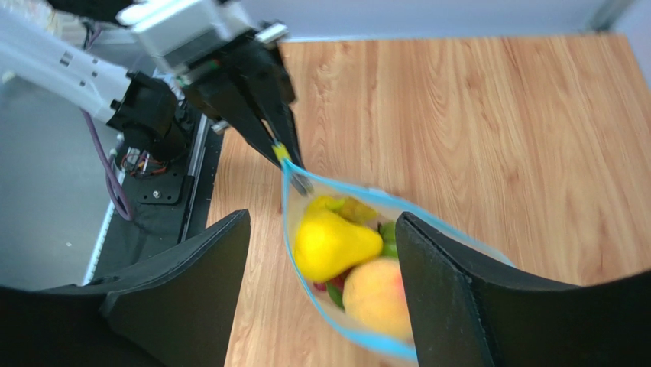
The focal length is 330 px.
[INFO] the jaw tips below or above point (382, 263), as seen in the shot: above
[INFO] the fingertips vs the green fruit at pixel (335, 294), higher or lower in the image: higher
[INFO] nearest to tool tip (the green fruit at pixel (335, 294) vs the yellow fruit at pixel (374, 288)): yellow fruit
